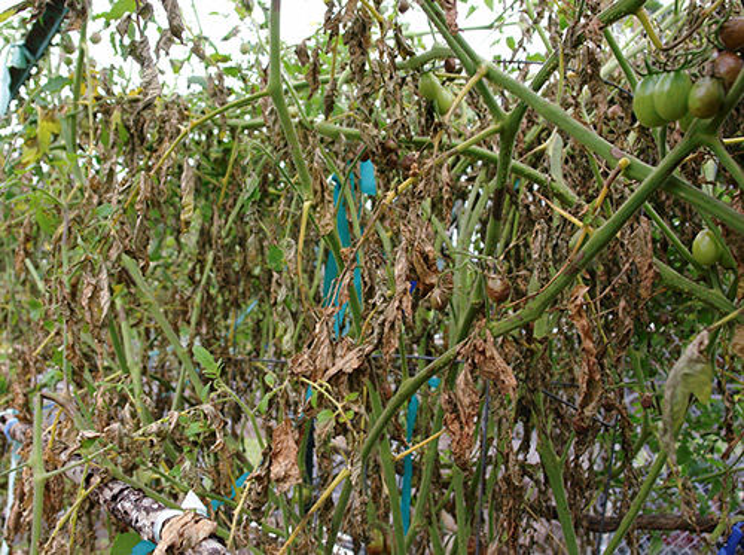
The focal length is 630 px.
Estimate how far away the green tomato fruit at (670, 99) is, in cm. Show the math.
Endpoints: (672, 71), (672, 122)
True size ≈ 4.6 cm
Apparent size = 122 − 71 = 51 px
Distance from the camera = focal length × true size / apparent size = 630 × 4.6 / 51 = 56.8 cm
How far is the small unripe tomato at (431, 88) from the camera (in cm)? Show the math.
Endpoints: (429, 72), (429, 100)
True size ≈ 4.0 cm
Apparent size = 100 − 72 = 28 px
Distance from the camera = focal length × true size / apparent size = 630 × 4.0 / 28 = 90.0 cm
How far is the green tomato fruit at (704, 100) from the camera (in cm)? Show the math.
Endpoints: (706, 76), (706, 119)
True size ≈ 3.6 cm
Apparent size = 119 − 76 = 43 px
Distance from the camera = focal length × true size / apparent size = 630 × 3.6 / 43 = 52.7 cm
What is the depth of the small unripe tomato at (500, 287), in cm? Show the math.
Endpoints: (498, 274), (498, 304)
True size ≈ 3.6 cm
Apparent size = 304 − 274 = 30 px
Distance from the camera = focal length × true size / apparent size = 630 × 3.6 / 30 = 75.6 cm
